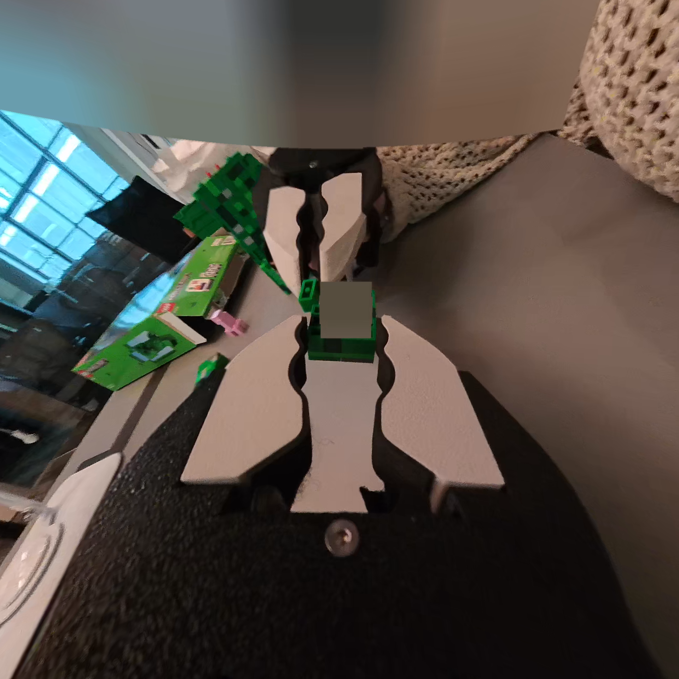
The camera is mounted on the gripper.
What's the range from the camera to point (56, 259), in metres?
about 4.221 meters
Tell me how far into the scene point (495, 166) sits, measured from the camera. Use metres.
about 0.259 meters
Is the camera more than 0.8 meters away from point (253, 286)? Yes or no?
no
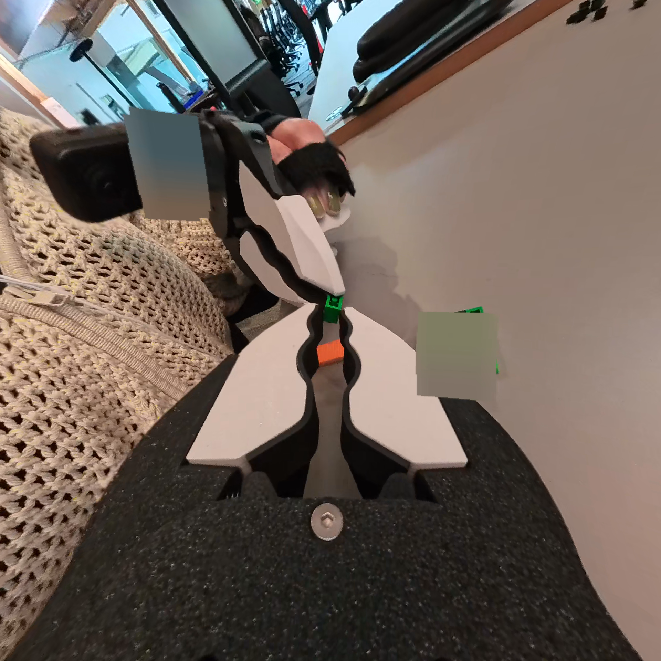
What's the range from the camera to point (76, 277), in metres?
about 0.191 meters
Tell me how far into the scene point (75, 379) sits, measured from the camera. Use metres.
about 0.164 meters
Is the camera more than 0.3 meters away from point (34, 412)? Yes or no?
no
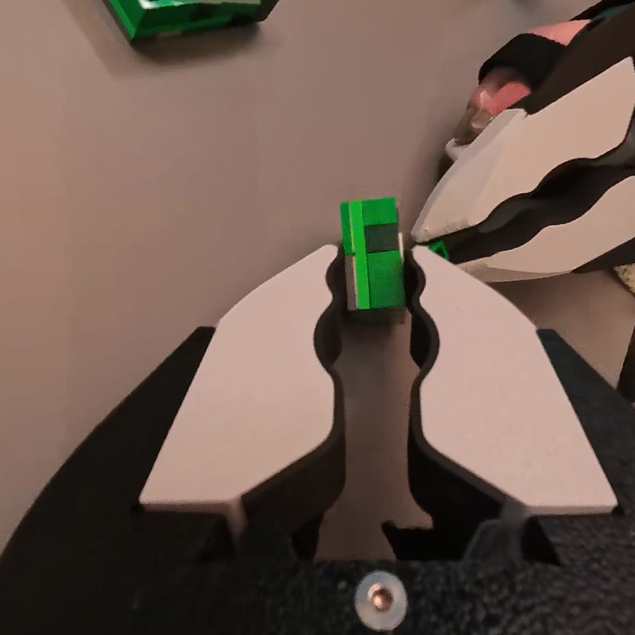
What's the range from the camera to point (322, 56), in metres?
about 0.166 meters
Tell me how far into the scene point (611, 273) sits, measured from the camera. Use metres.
about 0.294 meters
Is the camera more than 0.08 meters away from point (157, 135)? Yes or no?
yes
